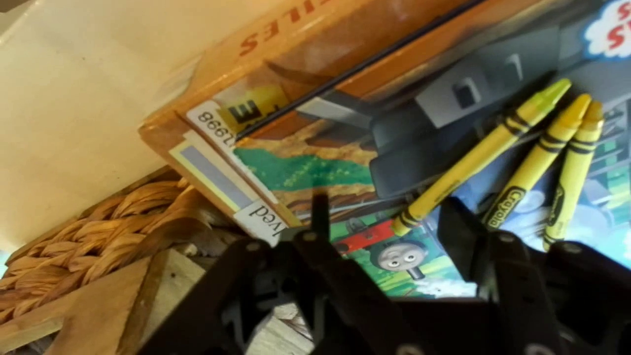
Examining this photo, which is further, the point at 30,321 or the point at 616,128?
the point at 30,321

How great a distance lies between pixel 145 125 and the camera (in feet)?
0.478

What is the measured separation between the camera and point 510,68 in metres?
0.126

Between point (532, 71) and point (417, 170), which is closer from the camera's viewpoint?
point (532, 71)

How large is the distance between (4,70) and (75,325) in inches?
5.15

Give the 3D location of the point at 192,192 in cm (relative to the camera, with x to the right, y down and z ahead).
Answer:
(-6.6, 0.7, 19.0)

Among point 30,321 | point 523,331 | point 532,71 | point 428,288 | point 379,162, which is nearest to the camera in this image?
point 523,331

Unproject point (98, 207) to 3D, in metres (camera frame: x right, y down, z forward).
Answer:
(-0.134, 0.017, 0.220)

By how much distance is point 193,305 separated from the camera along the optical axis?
0.296 feet

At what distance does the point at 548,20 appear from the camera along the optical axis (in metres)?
0.115

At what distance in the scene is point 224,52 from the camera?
14.9cm

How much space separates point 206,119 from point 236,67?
2.6cm

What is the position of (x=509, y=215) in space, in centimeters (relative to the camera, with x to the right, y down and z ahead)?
(9.4, 1.8, 17.7)

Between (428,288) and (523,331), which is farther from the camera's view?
(428,288)

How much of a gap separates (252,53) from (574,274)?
0.421 ft

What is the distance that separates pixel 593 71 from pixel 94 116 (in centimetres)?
23.0

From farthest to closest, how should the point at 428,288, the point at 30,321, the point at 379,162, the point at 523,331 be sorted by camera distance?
the point at 428,288, the point at 30,321, the point at 379,162, the point at 523,331

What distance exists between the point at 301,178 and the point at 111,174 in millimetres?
140

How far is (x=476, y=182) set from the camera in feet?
0.530

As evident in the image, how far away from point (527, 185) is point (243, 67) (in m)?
0.125

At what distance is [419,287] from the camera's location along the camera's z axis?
219 mm

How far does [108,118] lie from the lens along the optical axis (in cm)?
20.0

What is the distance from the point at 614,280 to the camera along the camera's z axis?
0.101 metres
